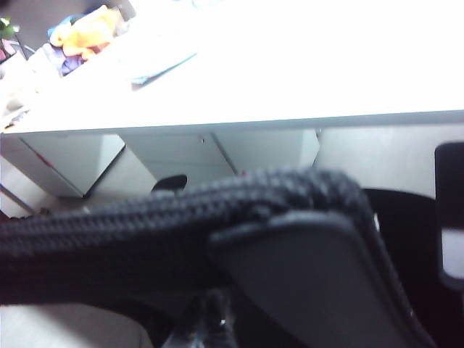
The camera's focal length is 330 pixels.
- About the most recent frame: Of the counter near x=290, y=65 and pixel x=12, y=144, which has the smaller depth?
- the counter near x=290, y=65
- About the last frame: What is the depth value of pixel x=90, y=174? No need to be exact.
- 95 inches
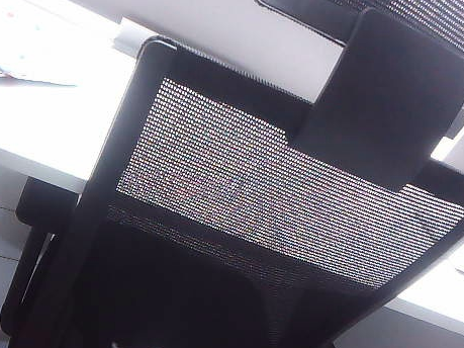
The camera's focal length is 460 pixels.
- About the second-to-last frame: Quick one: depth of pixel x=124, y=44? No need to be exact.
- 54 inches
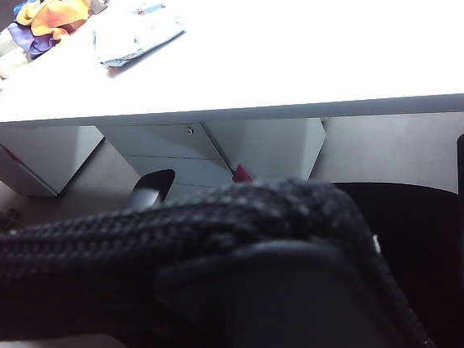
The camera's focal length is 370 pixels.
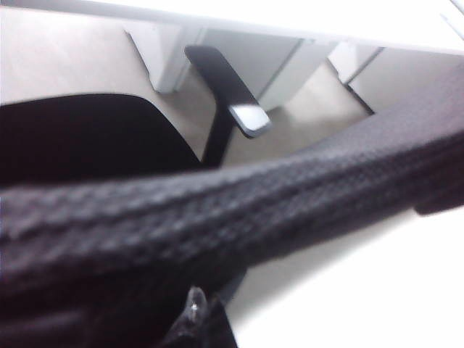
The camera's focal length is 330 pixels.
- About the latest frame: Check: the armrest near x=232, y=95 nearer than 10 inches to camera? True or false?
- false
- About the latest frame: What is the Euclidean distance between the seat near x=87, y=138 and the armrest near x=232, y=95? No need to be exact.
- 11 inches
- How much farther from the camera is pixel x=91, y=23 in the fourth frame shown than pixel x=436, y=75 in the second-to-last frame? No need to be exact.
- 38 inches
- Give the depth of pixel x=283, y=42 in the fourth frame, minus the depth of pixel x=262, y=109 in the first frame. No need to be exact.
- 26 inches
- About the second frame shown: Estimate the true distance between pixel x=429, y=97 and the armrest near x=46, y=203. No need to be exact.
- 21 inches
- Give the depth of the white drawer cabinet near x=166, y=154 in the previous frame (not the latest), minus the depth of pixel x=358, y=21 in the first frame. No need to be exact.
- 20 inches
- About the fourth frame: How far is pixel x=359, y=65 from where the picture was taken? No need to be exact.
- 77 inches
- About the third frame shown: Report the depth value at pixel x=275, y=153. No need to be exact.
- 49 inches
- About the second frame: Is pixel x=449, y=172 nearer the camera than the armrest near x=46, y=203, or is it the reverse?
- pixel x=449, y=172
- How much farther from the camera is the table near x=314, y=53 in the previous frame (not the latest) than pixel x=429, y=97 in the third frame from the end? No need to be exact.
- 5 inches
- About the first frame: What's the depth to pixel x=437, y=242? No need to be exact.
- 16 inches
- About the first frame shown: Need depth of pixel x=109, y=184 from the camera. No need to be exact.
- 94 inches
